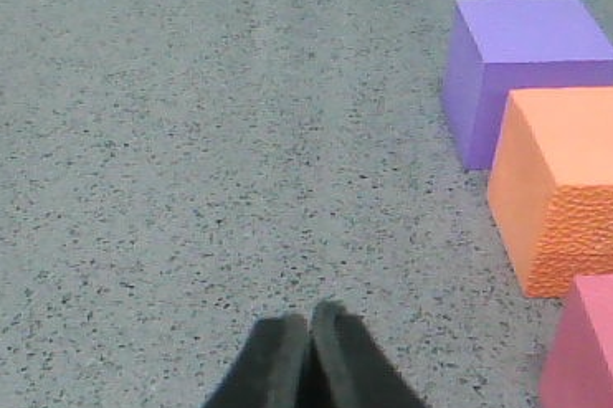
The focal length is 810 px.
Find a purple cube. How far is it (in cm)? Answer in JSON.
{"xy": [511, 43], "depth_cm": 36.4}
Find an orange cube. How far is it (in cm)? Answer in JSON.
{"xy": [598, 185], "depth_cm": 28.8}
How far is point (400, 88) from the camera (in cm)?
44.3
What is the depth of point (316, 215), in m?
0.360
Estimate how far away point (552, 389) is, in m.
0.273
